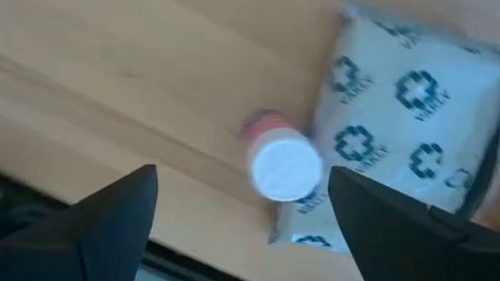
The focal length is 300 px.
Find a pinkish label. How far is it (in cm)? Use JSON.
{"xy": [283, 165], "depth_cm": 15.0}
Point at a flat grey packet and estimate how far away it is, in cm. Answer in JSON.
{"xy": [406, 117], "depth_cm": 16.8}
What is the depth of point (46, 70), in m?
0.225
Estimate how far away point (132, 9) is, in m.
0.212
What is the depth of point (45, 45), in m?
0.220
